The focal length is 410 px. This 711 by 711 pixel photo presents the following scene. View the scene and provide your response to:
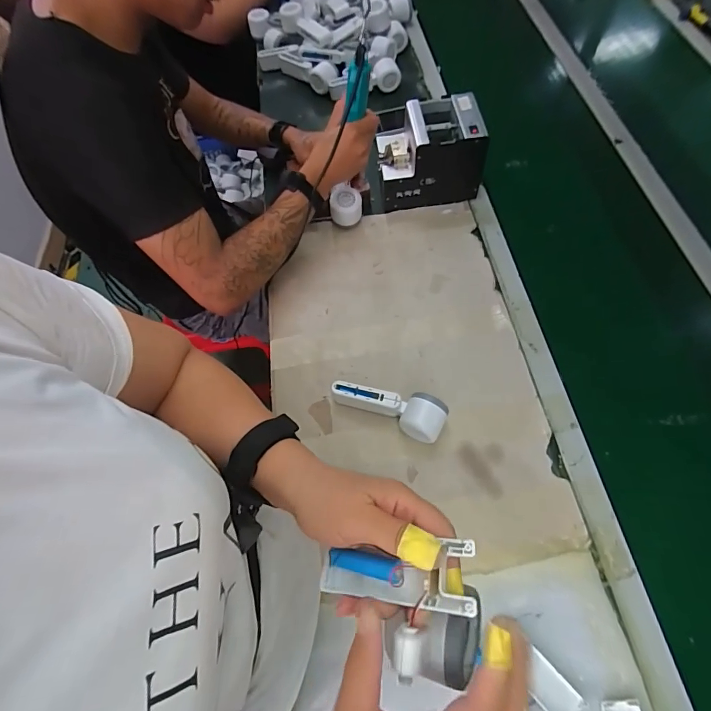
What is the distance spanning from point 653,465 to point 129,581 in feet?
2.114

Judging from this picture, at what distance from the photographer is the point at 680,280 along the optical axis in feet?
2.104

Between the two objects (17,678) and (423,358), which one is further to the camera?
(423,358)

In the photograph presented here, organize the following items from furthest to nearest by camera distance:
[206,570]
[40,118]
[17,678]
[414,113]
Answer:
[414,113] > [40,118] > [206,570] > [17,678]

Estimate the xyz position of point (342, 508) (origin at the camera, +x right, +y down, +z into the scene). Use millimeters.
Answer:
(-8, 97, 273)

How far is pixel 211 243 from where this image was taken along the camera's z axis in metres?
0.596

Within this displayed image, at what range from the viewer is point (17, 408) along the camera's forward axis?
0.644 ft

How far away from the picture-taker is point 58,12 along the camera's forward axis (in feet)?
1.616

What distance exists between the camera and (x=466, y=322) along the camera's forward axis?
2.213ft

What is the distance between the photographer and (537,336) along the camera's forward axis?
67.3 centimetres

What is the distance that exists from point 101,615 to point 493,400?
54.2cm

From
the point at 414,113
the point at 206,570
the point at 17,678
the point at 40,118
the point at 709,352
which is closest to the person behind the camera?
the point at 17,678

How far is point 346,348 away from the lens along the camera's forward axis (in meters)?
0.679

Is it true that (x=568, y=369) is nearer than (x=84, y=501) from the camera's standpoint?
No

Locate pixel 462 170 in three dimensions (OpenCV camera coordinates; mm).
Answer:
(192, -330, 716)

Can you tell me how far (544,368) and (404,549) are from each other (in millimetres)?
481

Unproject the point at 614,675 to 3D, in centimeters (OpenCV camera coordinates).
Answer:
(28.9, 35.3, 47.6)

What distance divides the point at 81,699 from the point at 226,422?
19.0cm

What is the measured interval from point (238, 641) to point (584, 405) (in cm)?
55.2

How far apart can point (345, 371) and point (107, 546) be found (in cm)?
48.1

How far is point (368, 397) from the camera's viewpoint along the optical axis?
23.75 inches

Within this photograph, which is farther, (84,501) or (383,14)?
(383,14)

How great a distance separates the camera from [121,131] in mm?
564
